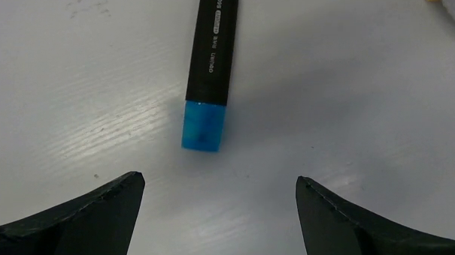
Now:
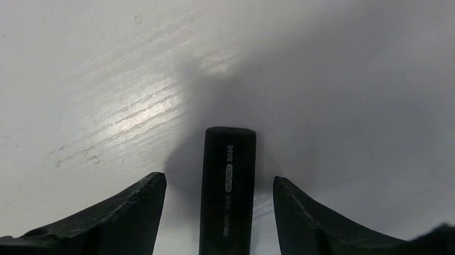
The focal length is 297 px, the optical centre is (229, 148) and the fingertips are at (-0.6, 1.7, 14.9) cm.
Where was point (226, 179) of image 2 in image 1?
[215, 23]
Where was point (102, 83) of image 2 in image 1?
out of view
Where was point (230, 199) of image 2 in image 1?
[216, 40]
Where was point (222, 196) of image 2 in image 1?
[211, 36]
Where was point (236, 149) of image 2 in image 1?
[225, 0]
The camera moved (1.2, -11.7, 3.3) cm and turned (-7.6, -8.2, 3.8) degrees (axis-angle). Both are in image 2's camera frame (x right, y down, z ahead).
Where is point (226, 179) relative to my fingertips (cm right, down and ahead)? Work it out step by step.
In image 1: (215, 23)
Lens distortion: small
Without the rotation = (215, 23) rotated by (7.6, 8.2, -3.8) degrees = (248, -27)
Parallax in y = -27 - 179 = -206 px
Pixels from centre = -27 - 148 = -175 px
Depth = (focal length · move down - pixels from centre · move ahead) / parallax = (297 · (-11.7) - (-175) · 3.3) / (-206) = (-3474.9 - (-577.5)) / (-206) = -2897.4 / (-206) = 14.1 cm
Right of the camera = (x - centre x) · depth / focal length = (226 - 229) · 14.1 / 297 = -0.1 cm
Down from the camera = (y - centre y) · depth / focal length = (179 - 148) · 14.1 / 297 = 1.5 cm
From the fingertips = (right, down, depth) - fingertips = (-0.1, 1.5, 14.1) - (-0.6, 1.7, 14.9) = (0.5, -0.2, -0.8) cm
Would closing now pinch that exact spot? yes
